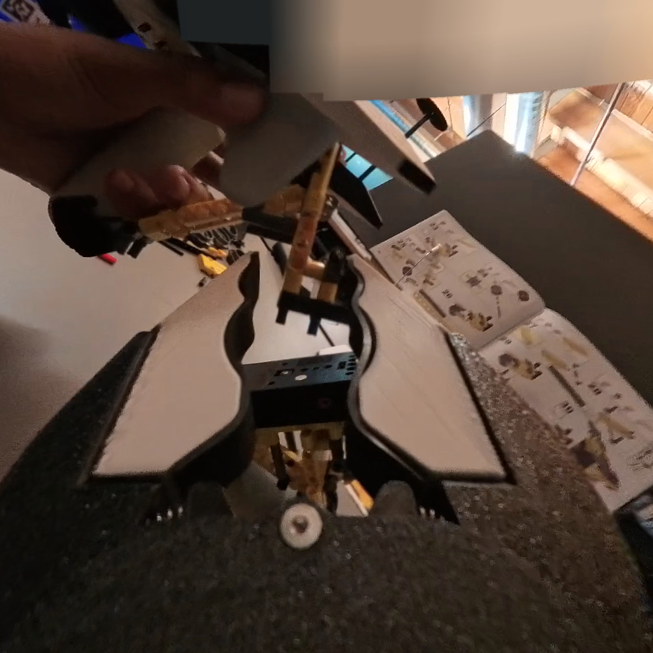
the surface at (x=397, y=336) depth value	9.5 centimetres
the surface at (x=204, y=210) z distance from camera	15.3 centimetres
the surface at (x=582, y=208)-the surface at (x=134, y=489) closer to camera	The surface at (x=134, y=489)
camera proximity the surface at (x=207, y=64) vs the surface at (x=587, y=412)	The surface at (x=207, y=64)
